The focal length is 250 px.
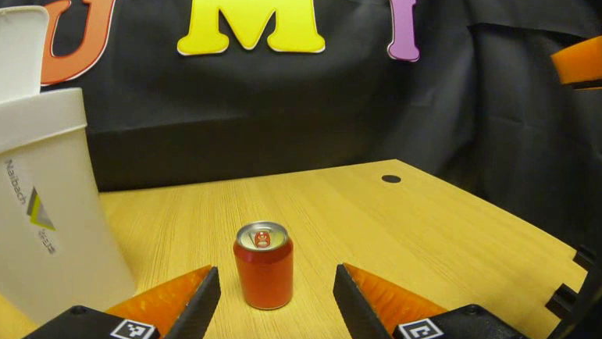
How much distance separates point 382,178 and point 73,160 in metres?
0.622

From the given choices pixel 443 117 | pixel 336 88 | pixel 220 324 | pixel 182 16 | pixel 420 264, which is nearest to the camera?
pixel 220 324

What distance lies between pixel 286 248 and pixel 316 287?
0.342 ft

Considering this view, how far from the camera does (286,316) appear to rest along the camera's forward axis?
0.766 feet

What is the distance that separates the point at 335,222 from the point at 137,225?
372 mm

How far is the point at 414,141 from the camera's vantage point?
0.760 m

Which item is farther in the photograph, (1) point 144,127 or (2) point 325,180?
(2) point 325,180

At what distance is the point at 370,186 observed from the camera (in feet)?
1.879

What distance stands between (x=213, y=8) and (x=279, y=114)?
329 millimetres

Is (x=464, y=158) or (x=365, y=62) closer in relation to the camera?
(x=365, y=62)

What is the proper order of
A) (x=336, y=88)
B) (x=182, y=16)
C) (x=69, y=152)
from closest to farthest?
(x=69, y=152) → (x=182, y=16) → (x=336, y=88)

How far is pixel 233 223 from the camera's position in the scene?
42.7 cm

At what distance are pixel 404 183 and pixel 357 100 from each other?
0.273 metres

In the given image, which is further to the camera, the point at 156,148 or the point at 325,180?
the point at 325,180

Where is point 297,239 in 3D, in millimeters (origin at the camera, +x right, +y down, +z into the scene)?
(-4, 128, 389)

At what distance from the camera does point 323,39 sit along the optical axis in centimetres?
53.7

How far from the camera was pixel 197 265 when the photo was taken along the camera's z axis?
31.1 centimetres

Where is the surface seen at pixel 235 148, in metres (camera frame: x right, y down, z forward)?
(-0.154, -0.058, 0.572)

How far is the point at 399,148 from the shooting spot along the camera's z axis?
75.7 centimetres

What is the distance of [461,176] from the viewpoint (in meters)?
0.818

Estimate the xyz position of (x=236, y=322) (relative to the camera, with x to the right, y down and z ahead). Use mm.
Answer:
(-67, 192, 219)

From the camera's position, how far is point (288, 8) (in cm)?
48.1

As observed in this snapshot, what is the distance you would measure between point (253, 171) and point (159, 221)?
0.279 meters
